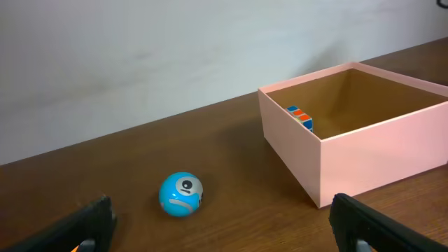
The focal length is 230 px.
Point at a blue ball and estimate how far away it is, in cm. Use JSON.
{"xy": [180, 189], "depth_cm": 28.7}
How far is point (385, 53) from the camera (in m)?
0.69
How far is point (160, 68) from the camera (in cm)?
56.0
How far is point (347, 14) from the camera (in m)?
0.61
